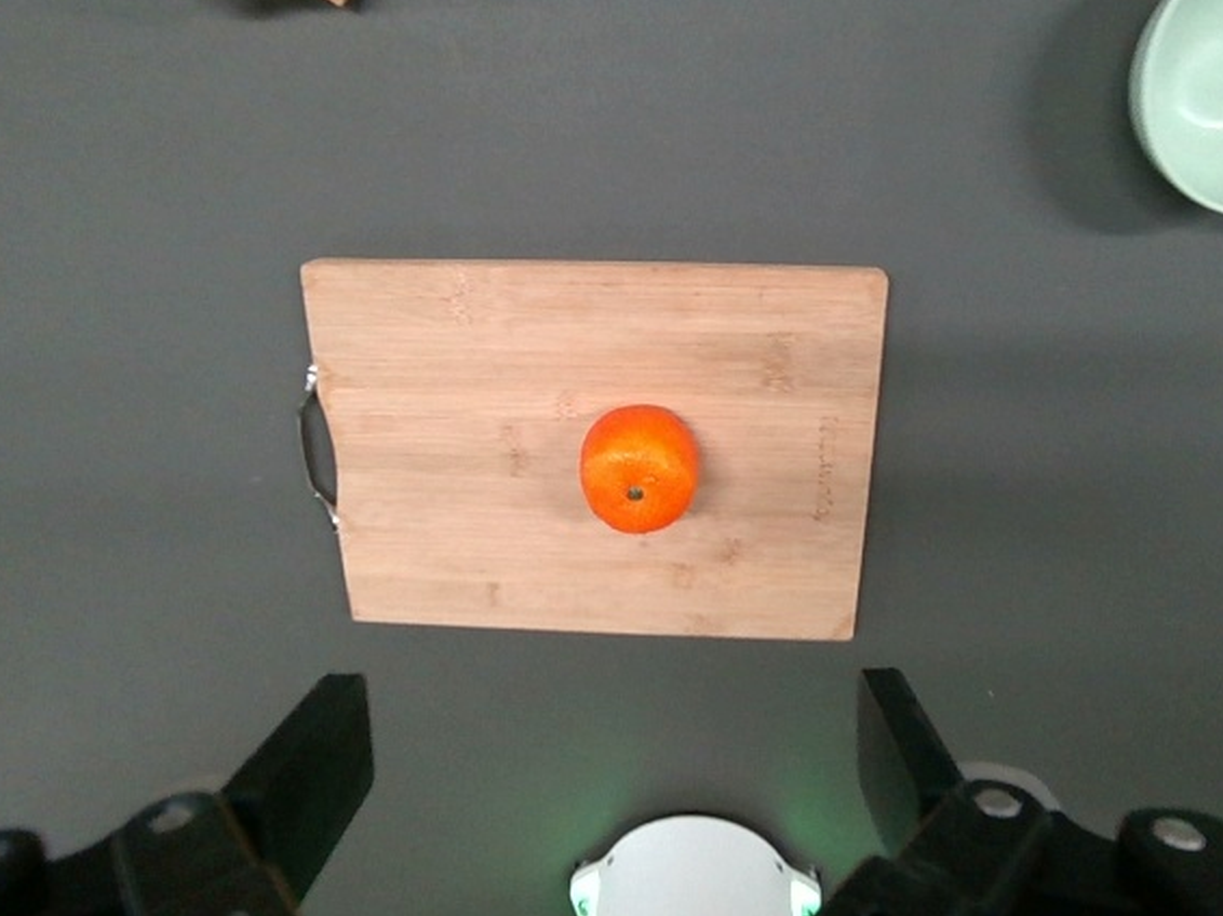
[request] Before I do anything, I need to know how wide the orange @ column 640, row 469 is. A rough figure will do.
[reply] ~0.06m
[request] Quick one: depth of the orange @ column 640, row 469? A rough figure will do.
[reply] ~0.44m
